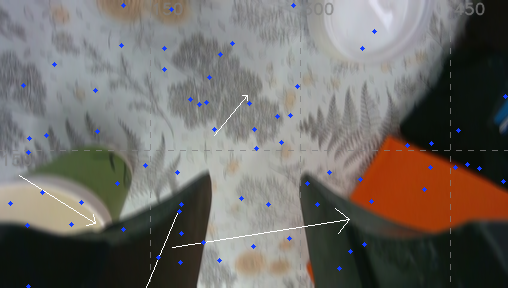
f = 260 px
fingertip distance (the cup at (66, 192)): 11.8 cm
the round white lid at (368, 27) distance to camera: 21.9 cm
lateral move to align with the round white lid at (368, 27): 9.6 cm right
